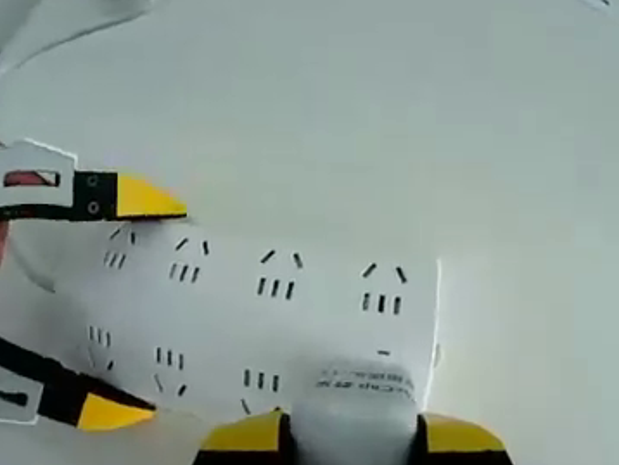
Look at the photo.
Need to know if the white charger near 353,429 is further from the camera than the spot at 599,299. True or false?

false

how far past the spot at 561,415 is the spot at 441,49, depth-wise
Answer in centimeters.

about 7.0 centimetres

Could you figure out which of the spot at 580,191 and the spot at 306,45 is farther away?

the spot at 306,45

